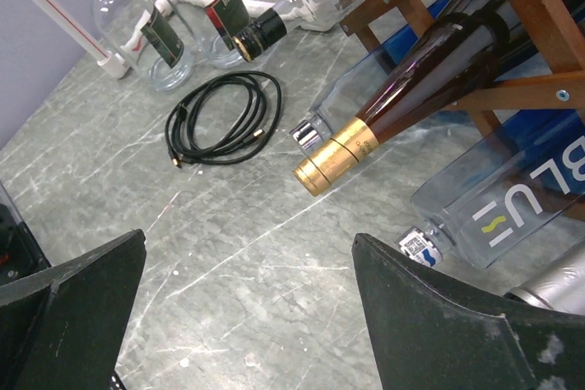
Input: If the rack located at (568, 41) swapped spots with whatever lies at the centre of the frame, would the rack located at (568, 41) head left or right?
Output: left
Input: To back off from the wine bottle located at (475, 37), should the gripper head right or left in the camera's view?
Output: left
